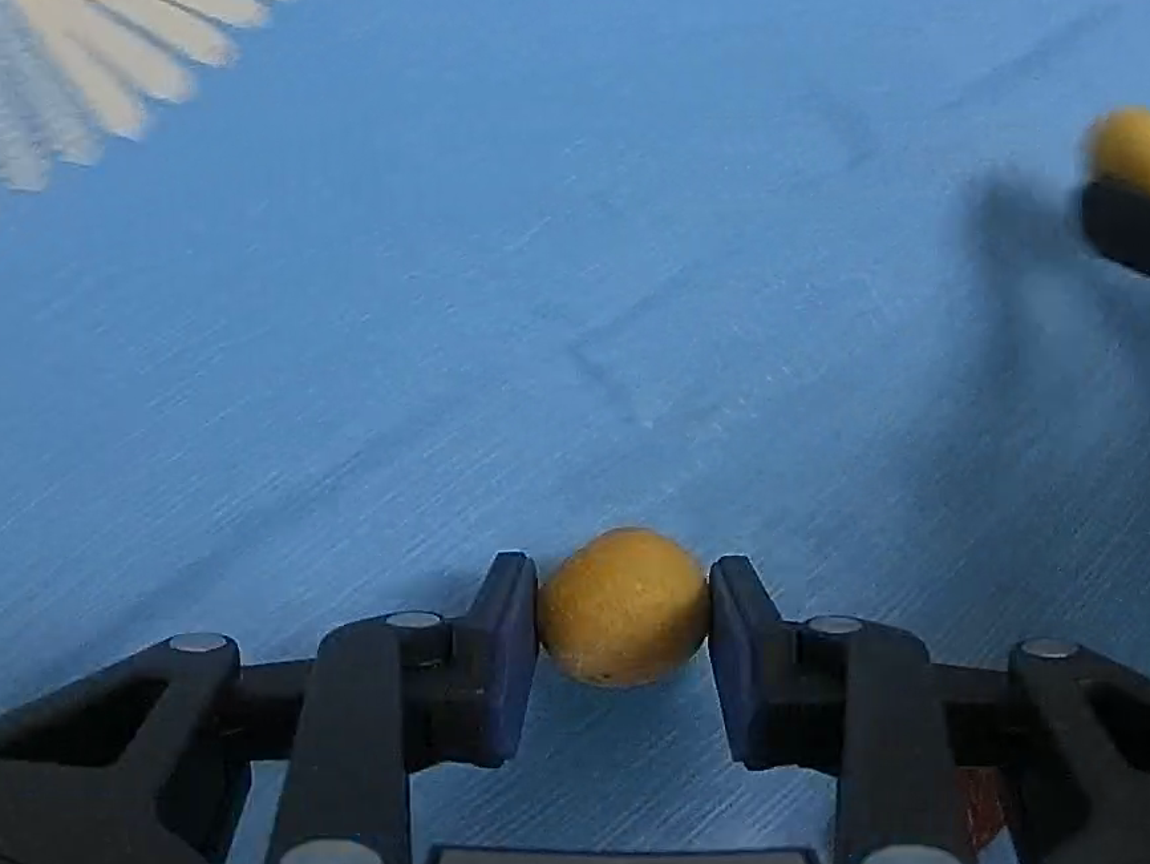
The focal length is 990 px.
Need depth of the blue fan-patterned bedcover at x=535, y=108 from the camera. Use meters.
0.229m
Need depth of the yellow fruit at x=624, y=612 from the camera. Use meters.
0.134m
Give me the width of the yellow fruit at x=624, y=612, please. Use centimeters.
2.5cm
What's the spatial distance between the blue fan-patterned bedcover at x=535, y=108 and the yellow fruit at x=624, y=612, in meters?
0.135m
